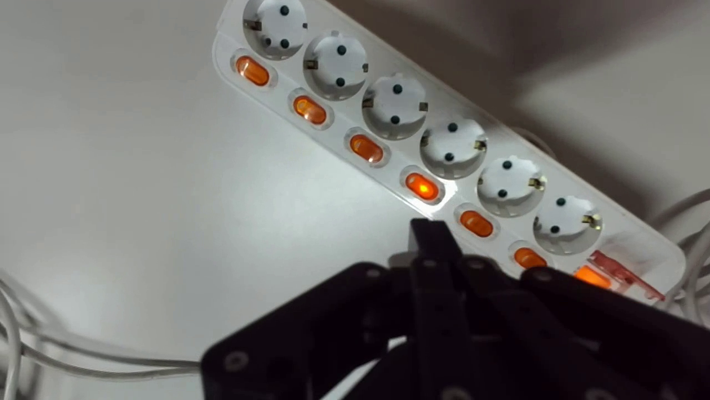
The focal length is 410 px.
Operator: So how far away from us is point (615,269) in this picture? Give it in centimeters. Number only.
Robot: 25.0
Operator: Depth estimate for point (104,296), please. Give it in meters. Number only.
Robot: 0.364
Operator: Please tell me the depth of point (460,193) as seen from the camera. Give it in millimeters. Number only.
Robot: 254
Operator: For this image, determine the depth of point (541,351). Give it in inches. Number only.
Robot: 3.2
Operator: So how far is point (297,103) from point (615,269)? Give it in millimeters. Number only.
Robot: 220
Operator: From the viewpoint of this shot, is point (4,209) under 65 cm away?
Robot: yes
